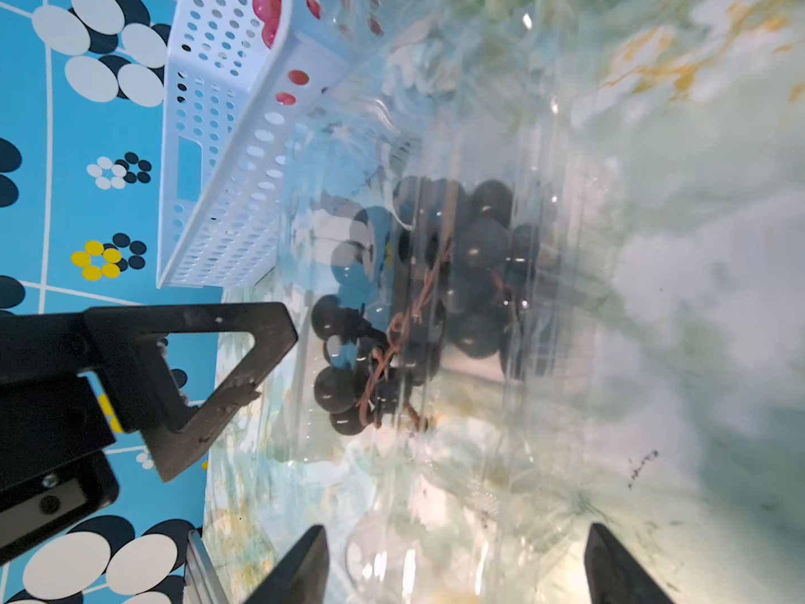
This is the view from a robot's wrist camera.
I need the offset from my fingertips to the basket near (223, 192) along my own left/right, up/down and forward/back axes. In cm, please. Reply in plain English.
It needs 13.9 cm left, 5.6 cm up and 17.8 cm forward.
